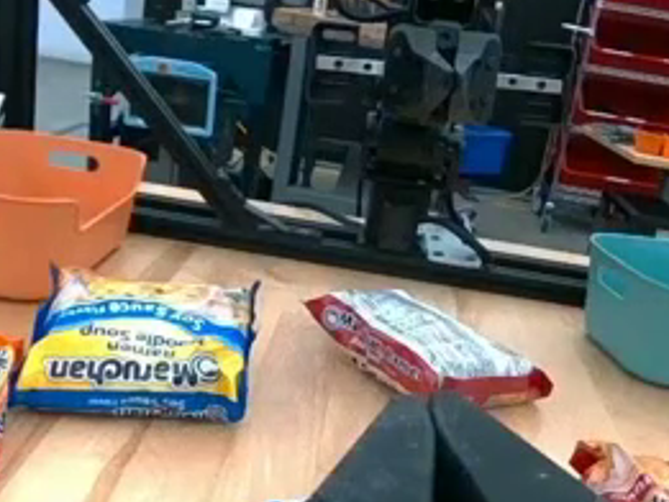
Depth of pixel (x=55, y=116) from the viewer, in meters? About 4.665 meters
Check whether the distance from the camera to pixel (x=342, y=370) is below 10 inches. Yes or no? No
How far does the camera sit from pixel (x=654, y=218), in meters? About 2.929 meters
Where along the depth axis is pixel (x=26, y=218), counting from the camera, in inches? About 21.6 inches
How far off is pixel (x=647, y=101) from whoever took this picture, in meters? About 4.268 meters
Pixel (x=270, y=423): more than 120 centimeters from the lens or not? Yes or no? No
